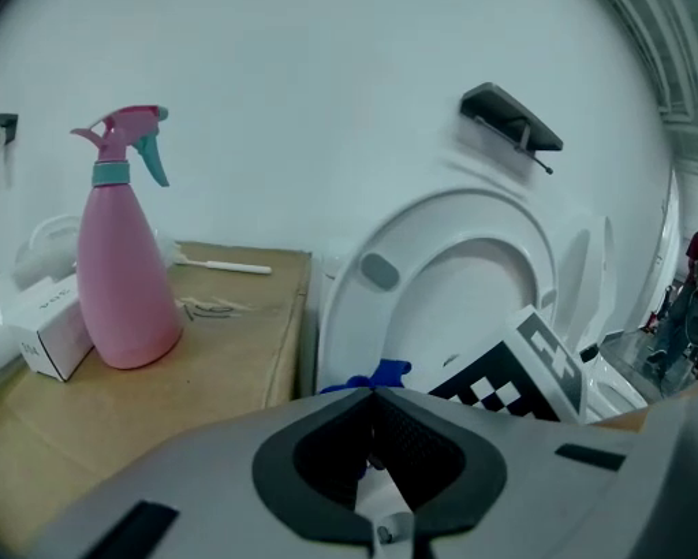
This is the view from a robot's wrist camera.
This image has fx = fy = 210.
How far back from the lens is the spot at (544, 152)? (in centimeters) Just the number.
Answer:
41.3
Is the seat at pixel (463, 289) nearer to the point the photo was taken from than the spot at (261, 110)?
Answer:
Yes
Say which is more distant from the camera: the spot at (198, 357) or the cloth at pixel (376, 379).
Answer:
cloth at pixel (376, 379)
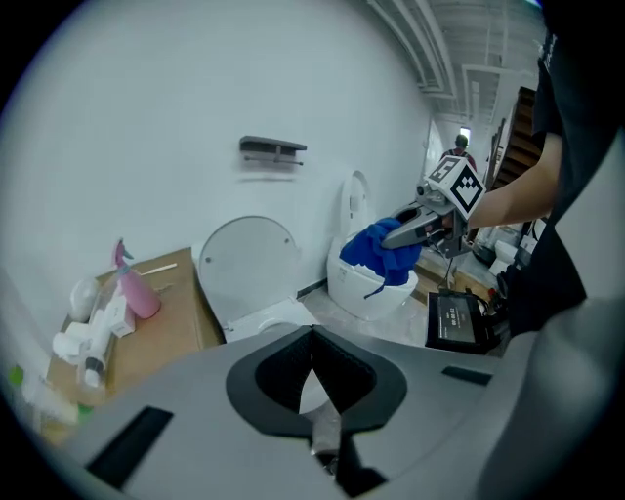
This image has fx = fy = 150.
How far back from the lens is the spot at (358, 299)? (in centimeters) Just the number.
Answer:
102.6
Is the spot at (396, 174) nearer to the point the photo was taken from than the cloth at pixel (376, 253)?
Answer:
No
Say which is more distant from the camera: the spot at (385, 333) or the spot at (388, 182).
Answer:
spot at (388, 182)
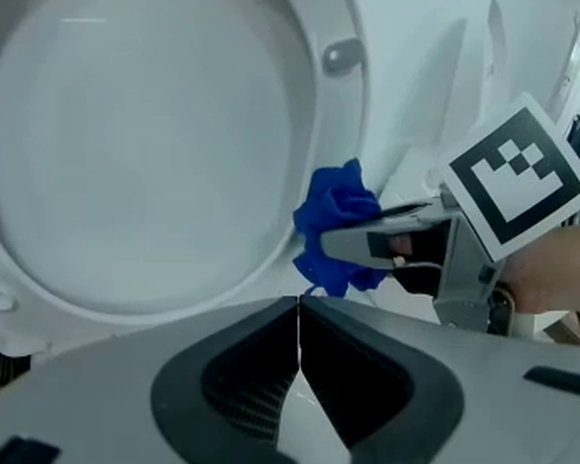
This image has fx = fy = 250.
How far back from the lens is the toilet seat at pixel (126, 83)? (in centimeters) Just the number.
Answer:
12.4
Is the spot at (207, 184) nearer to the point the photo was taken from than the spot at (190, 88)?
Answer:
No
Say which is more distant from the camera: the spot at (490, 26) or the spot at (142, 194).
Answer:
spot at (490, 26)
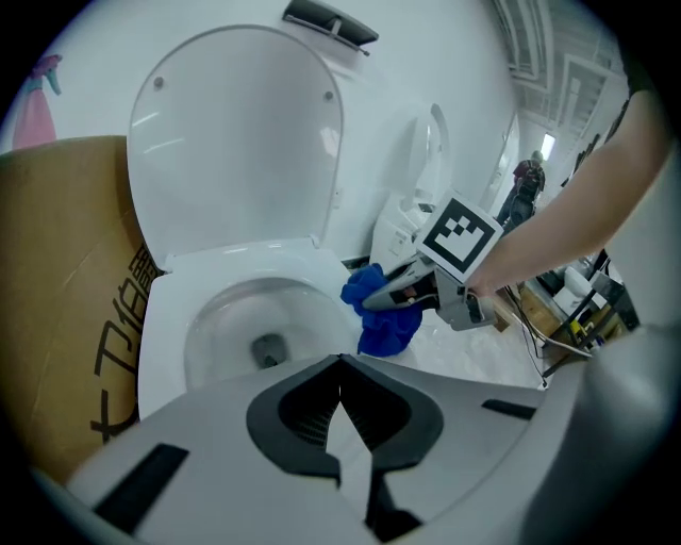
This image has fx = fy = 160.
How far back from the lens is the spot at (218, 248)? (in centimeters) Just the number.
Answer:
25.9
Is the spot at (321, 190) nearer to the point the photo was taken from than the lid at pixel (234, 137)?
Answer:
No
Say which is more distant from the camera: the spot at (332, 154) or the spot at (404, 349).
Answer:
spot at (332, 154)
